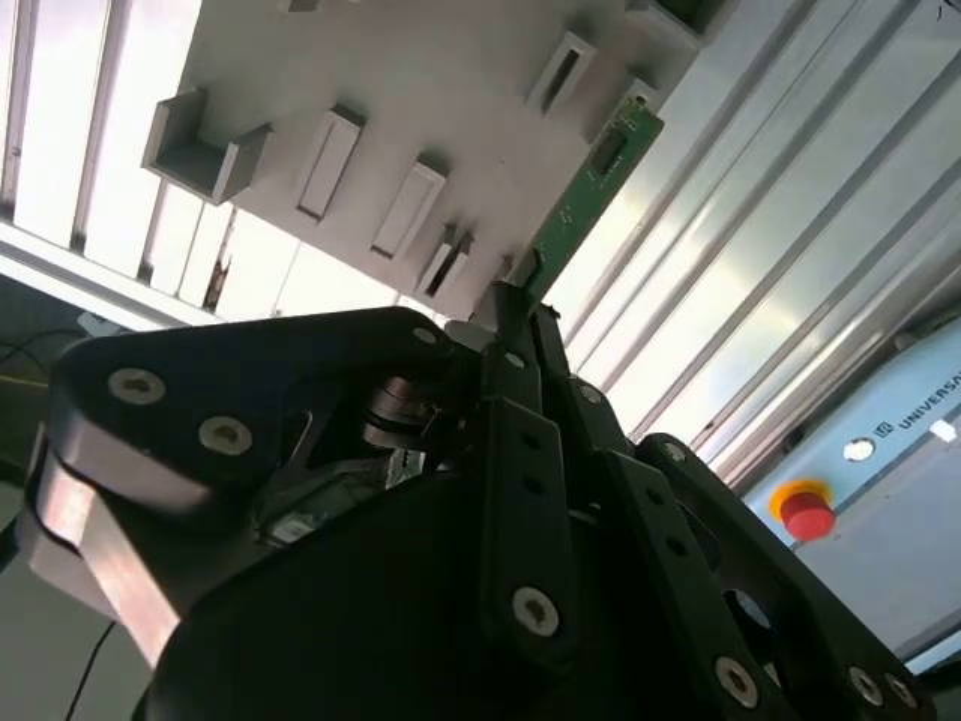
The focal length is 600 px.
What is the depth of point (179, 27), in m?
0.28
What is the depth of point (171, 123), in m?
0.27
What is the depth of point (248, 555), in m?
0.07
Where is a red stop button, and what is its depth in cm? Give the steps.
Position in the image: (805, 511)
Edge pixels: (796, 492), (819, 538)
Size in the image = sqrt((819 - 796)**2 + (538 - 492)**2) = 51 px
Physical size ~ 3.0 cm
Depth = focal length * physical size / size in the image = 600 * 3.0 / 51 = 35.3 cm
